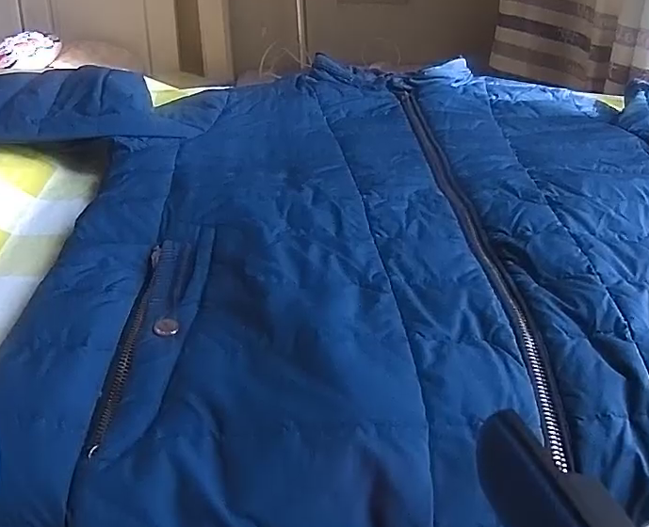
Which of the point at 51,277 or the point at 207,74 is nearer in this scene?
the point at 51,277

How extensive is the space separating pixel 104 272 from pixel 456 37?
1277mm

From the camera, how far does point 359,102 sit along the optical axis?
0.605 meters

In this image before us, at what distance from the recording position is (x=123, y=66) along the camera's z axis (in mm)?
1199

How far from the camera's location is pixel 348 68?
675 mm

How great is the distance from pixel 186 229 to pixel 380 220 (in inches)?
5.25

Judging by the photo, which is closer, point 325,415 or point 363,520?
point 363,520

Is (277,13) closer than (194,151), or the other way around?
(194,151)

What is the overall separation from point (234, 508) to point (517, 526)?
5.44 inches

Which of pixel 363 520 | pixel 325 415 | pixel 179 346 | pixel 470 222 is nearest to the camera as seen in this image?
pixel 363 520

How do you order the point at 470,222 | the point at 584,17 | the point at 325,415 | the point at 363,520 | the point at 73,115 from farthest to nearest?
the point at 584,17
the point at 73,115
the point at 470,222
the point at 325,415
the point at 363,520

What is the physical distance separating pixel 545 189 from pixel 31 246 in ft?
1.254

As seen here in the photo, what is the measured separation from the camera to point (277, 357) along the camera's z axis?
0.283 m

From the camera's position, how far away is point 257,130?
0.540 meters

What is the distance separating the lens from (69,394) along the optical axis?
24.2 cm

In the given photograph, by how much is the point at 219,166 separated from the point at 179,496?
31.9cm

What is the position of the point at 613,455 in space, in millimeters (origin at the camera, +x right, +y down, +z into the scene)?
(129, 82, 222)

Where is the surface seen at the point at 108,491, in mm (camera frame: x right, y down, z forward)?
(-81, 90, 202)

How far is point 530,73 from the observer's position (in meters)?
1.099

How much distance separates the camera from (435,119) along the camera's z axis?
1.837 ft

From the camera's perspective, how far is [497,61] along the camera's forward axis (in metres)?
1.142

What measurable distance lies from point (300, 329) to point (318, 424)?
0.227ft

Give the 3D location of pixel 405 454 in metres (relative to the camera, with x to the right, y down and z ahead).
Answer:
(0.035, 0.078, 0.229)
